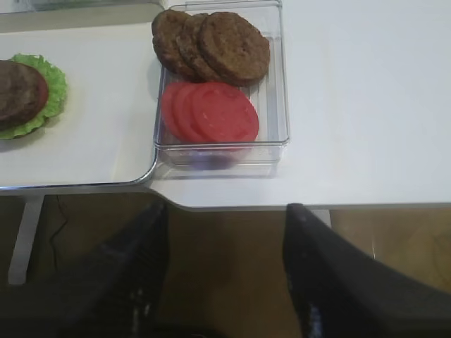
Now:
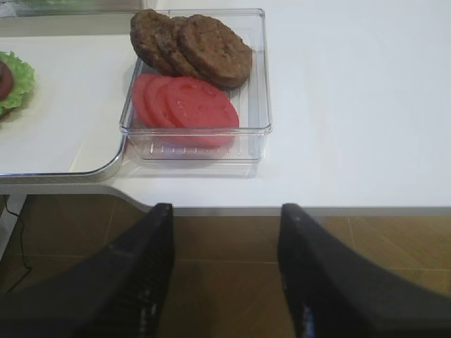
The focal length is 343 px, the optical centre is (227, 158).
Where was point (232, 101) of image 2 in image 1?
[251, 98]
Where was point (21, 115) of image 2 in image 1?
[59, 119]
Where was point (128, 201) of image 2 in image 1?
[164, 200]
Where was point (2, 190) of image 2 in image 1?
[56, 194]
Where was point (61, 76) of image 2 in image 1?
[89, 75]
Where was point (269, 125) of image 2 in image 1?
[287, 139]
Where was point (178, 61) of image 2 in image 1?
[200, 67]
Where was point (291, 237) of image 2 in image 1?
on the gripper
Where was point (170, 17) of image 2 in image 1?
[188, 14]
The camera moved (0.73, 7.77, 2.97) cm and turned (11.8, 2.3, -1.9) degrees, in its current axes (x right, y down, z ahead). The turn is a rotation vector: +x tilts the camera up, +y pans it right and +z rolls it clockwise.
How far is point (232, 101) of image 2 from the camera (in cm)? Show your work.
In image 1: (251, 98)
Lens distortion: small
Without the rotation = (251, 98) rotated by (-11.8, -2.3, 1.9) degrees = (238, 170)
Parallax in y = 170 - 101 = 69 px
Pixels from centre = 170 - 158 = 12 px
Depth = (focal length × move down - pixels from centre × move ahead) / parallax = (343 × 7.77 - 12 × 2.97) / 69 = (2665.11 - 35.64) / 69 = 2629.47 / 69 = 38.1 cm
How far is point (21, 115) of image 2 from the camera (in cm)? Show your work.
In image 1: (59, 119)
Lens distortion: small
Without the rotation = (59, 119) rotated by (-11.8, -2.3, 1.9) degrees = (42, 184)
Parallax in y = 184 - 115 = 69 px
Pixels from centre = 184 - 158 = 26 px
Depth = (focal length × move down - pixels from centre × move ahead) / parallax = (343 × 7.77 - 26 × 2.97) / 69 = (2665.11 - 77.22) / 69 = 2587.89 / 69 = 37.5 cm
